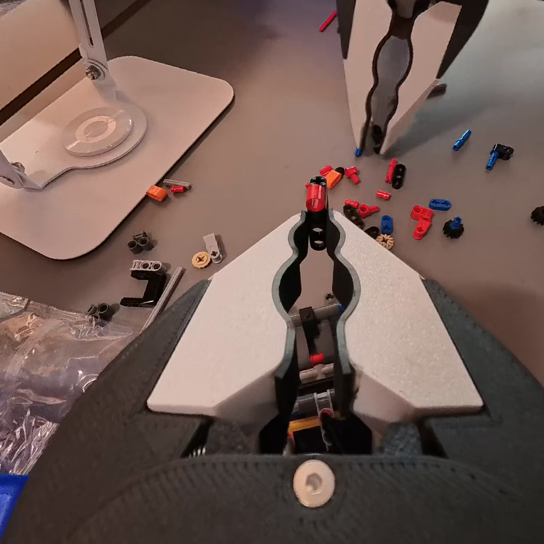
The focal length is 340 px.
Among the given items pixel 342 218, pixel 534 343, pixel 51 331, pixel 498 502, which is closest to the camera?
pixel 498 502

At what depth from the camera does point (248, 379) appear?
2.78 inches

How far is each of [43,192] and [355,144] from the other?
26.3 cm

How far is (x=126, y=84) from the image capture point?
14.20 inches

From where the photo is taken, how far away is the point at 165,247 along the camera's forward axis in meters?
0.263

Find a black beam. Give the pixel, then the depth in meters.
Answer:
[317,231], 0.134 meters

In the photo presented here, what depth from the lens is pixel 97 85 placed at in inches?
14.01

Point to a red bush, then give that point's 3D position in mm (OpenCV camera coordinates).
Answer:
[315, 197], at (18, -30, 129)

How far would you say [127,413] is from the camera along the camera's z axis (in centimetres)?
6.9

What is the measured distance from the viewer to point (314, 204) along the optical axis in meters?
0.129

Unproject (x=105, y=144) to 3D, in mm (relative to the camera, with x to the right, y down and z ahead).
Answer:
(-141, -113, 308)

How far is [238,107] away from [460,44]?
0.665 ft

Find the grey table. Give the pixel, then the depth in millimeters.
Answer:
(523, 327), 190 millimeters

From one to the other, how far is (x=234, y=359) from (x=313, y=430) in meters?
0.125

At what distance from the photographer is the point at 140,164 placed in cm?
30.2

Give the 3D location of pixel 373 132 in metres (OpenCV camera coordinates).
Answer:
(0.089, -0.121, 0.271)

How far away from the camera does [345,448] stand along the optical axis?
173mm

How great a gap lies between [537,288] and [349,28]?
0.691ft

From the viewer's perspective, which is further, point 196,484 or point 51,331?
point 51,331

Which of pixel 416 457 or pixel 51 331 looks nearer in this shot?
pixel 416 457
